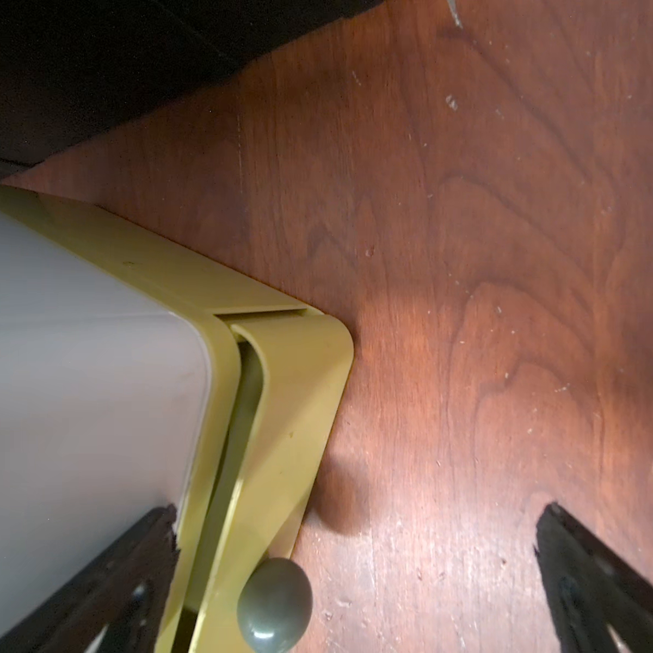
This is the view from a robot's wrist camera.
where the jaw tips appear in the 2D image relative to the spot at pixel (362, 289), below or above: below
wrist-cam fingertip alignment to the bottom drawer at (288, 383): left 2 centimeters, up 2 centimeters
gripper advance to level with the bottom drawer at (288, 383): 3 centimeters
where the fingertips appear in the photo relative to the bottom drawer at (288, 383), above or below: below
